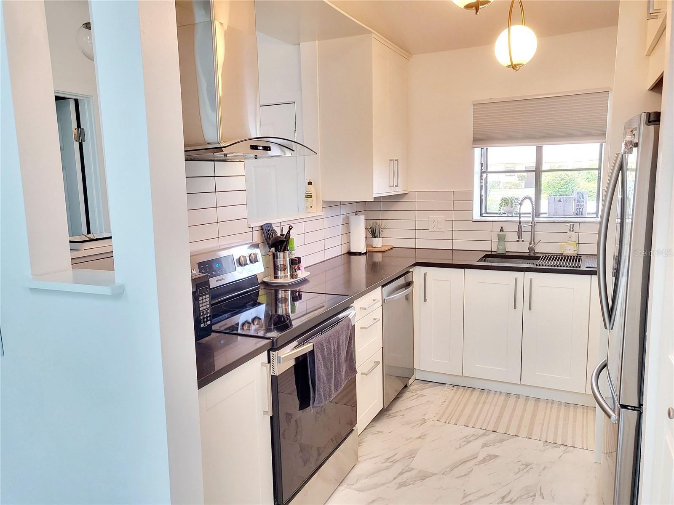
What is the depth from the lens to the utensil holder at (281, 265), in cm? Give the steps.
Edge pixels: (280, 251), (281, 279)
Physical size across the view ~ 16.9 cm
Size in the image = sqrt((281 - 280)**2 + (279 - 251)**2) = 28 px
Focal length ~ 510 px
Distance = focal length * physical size / size in the image = 510 * 16.9 / 28 = 307.8 cm
